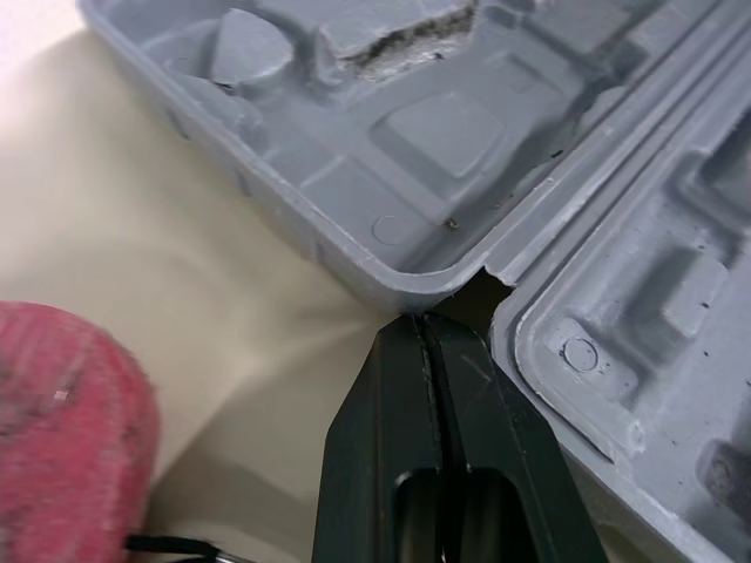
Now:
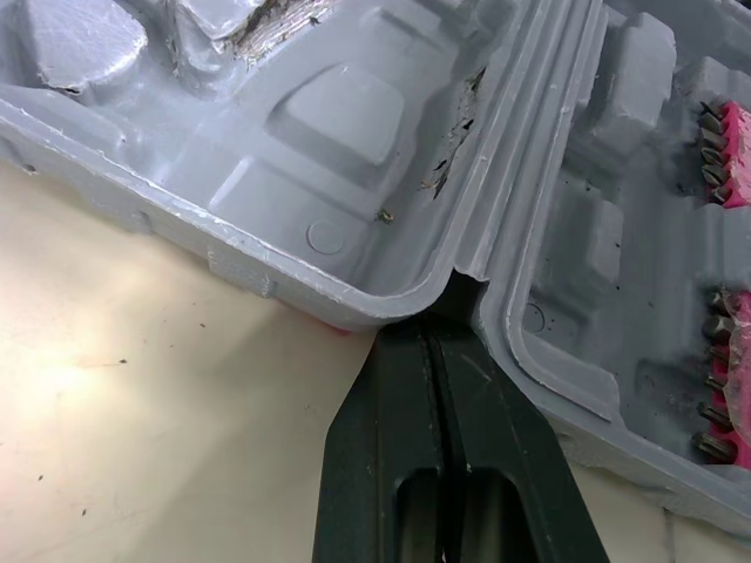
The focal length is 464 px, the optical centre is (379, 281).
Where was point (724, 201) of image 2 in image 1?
out of view
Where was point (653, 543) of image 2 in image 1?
out of view
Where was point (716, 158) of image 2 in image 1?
out of view
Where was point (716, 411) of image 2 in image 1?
out of view
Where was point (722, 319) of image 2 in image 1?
out of view
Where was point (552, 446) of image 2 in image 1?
on the gripper
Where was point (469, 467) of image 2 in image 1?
on the gripper
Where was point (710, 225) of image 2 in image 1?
out of view
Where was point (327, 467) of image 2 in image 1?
on the gripper
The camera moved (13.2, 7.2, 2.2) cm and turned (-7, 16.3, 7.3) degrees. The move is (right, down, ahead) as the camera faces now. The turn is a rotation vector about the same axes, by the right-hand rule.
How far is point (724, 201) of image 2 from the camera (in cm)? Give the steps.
In image 1: out of view, so can't triangulate
Depth by eye ≈ 13.7 cm
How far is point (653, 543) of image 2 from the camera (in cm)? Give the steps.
In image 1: out of view, so can't triangulate
Depth by eye ≈ 10.9 cm
